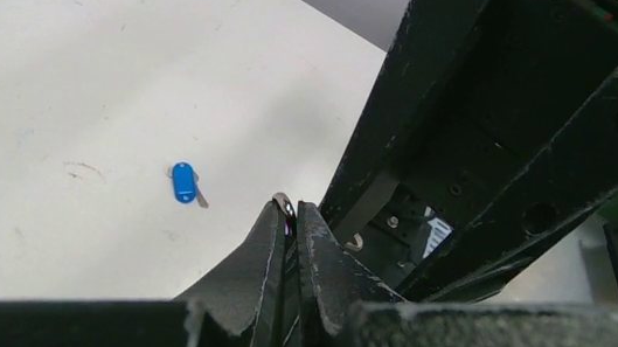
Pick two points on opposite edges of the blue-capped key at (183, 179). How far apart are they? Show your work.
Actual size ≈ 4.7 cm
Endpoints: (177, 162), (191, 202)
Apparent size = sqrt((191 - 177)^2 + (202 - 162)^2) = 42 px
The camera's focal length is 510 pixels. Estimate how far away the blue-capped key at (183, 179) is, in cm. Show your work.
Depth = focal length * actual size / apparent size = 510 * 4.7 / 42 = 57.1 cm
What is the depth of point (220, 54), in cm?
69.8
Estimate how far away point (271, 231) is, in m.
0.114
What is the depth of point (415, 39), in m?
0.140
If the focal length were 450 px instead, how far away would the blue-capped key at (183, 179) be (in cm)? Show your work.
Depth = focal length * actual size / apparent size = 450 * 4.7 / 42 = 50.4 cm
